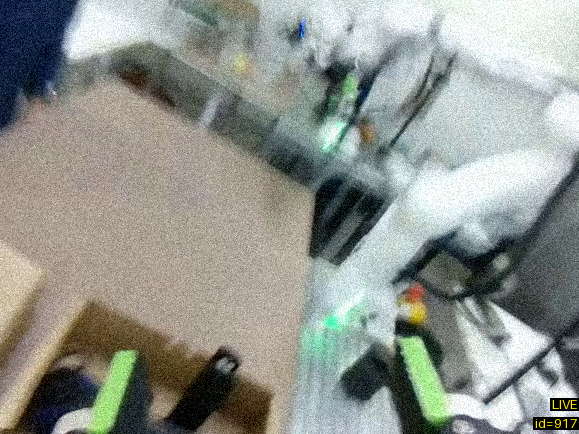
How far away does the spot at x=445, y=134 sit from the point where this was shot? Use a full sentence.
The z-distance from the camera to the spot at x=445, y=134 is 3.47 m.
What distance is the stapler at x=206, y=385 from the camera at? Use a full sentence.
The camera depth at the stapler at x=206, y=385 is 0.38 m.
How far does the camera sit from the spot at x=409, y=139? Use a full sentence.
In camera coordinates, the spot at x=409, y=139 has a depth of 2.72 m.
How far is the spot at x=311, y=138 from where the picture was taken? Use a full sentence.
The estimated depth of the spot at x=311, y=138 from the camera is 1.93 m.
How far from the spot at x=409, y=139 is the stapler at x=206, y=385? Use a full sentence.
The vector from the stapler at x=206, y=385 to the spot at x=409, y=139 has a length of 2.58 m.
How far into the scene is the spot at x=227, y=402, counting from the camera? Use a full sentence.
The distance from the camera to the spot at x=227, y=402 is 0.47 m.
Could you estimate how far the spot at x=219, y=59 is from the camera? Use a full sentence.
The estimated depth of the spot at x=219, y=59 from the camera is 1.92 m.
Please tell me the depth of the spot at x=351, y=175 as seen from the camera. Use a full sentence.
The spot at x=351, y=175 has a depth from the camera of 1.99 m.
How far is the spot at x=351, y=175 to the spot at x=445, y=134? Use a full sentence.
The distance of the spot at x=351, y=175 from the spot at x=445, y=134 is about 1.87 m.
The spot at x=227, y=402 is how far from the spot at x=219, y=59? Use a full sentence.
The Euclidean distance from the spot at x=219, y=59 to the spot at x=227, y=402 measures 1.75 m.
